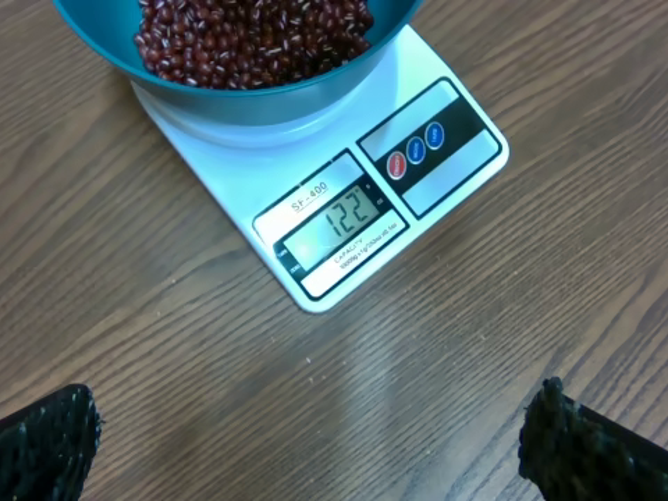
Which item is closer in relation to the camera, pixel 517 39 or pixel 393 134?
pixel 393 134

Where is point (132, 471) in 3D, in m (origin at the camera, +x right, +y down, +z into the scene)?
(-0.106, 0.116, 0.232)

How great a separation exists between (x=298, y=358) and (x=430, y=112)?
15.7cm

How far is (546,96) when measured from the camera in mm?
288

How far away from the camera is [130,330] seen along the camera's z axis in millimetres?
246

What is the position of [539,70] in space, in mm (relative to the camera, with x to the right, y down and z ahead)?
(131, -115, 292)

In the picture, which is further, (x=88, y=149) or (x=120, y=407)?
(x=88, y=149)

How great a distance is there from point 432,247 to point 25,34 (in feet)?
0.943

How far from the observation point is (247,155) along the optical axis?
0.803 feet

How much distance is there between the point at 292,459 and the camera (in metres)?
0.238

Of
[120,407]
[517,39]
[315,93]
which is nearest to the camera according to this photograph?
[315,93]

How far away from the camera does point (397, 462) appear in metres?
0.241

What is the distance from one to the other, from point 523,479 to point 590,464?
0.637 feet

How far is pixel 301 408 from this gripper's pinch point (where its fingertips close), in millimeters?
157

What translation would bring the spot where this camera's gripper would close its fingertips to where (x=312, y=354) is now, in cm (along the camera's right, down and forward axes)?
(-0.8, 2.3, 15.4)

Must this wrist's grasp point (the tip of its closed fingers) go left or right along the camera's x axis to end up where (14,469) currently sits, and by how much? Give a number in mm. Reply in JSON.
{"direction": "left", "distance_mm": 47}

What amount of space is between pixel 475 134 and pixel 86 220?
230 millimetres

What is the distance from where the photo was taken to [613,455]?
0.073 meters

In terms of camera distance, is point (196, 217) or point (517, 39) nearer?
point (196, 217)

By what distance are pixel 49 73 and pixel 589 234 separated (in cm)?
34.4

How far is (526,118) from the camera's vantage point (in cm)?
28.4

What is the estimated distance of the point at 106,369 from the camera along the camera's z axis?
241mm

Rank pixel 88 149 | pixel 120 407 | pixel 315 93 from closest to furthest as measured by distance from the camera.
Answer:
pixel 315 93, pixel 120 407, pixel 88 149

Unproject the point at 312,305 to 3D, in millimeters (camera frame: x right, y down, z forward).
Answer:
(-12, 29, 239)

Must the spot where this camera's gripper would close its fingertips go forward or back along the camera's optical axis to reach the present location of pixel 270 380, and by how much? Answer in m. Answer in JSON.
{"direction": "forward", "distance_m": 0.150}

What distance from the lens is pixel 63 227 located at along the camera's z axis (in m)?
0.255

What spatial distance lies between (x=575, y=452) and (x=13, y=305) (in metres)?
0.276
